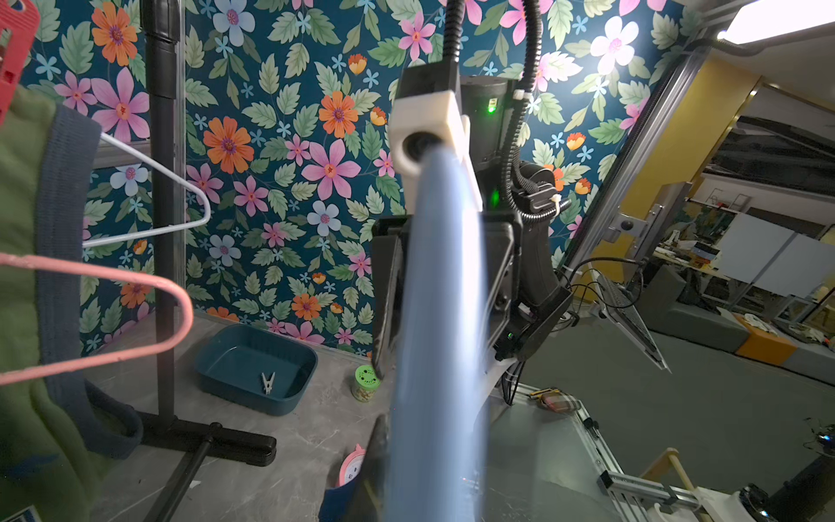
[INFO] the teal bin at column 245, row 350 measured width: 17.5 centimetres.
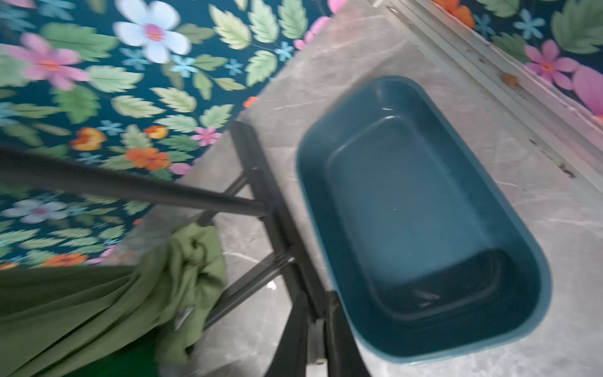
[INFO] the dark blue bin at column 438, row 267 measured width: 16.2 centimetres.
